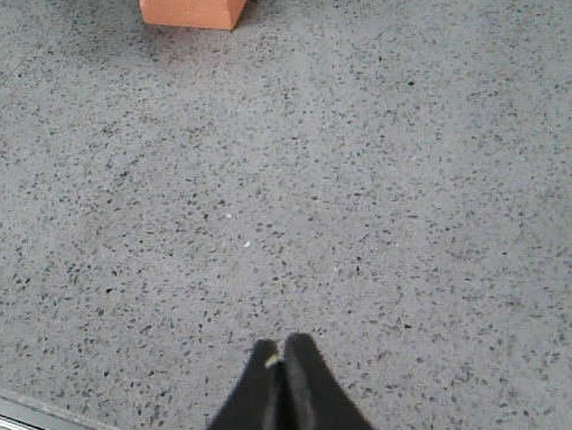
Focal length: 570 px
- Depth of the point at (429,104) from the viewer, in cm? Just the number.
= 30.8
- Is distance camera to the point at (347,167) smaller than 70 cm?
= Yes
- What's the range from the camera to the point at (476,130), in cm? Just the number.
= 29.4
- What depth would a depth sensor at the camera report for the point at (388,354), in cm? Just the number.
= 22.8
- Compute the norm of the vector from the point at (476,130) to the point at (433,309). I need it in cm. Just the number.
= 10.5
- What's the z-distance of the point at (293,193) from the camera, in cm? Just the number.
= 28.1
